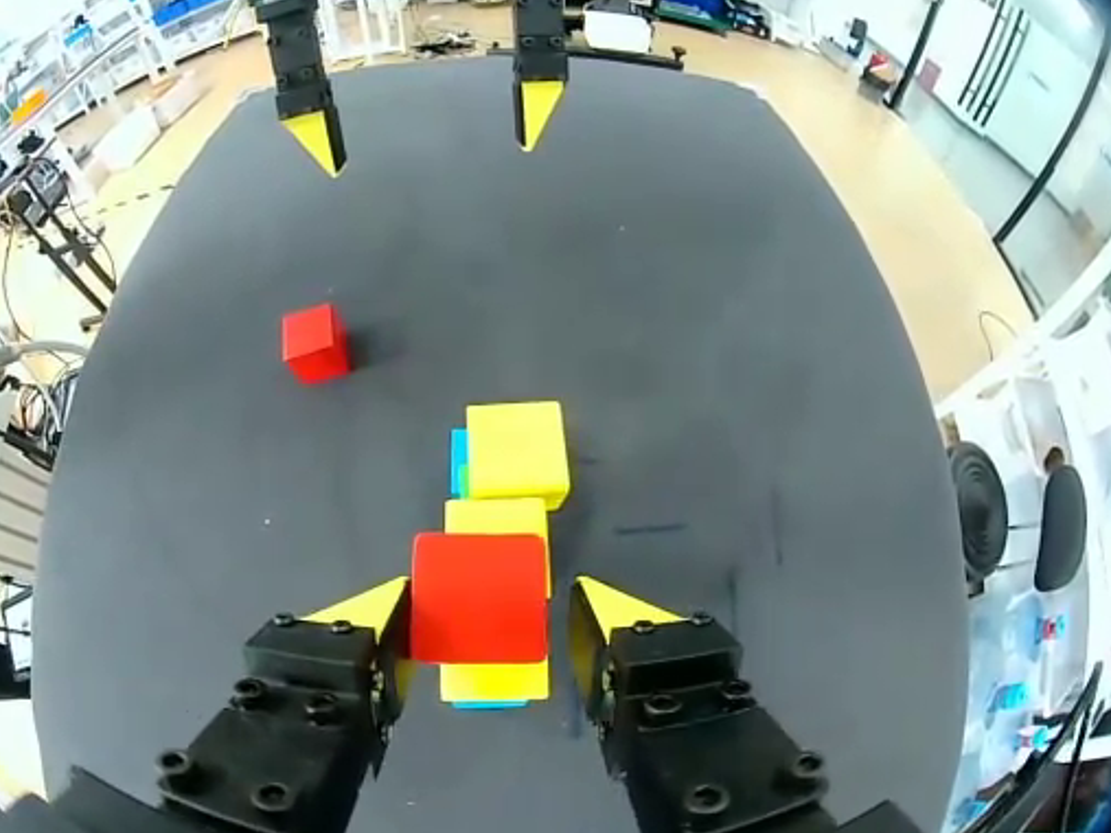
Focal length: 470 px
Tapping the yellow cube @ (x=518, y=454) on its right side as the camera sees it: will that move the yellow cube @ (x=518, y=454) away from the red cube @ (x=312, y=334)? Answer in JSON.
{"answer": "no"}

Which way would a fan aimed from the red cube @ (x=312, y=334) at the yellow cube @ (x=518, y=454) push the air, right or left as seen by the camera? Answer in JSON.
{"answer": "right"}

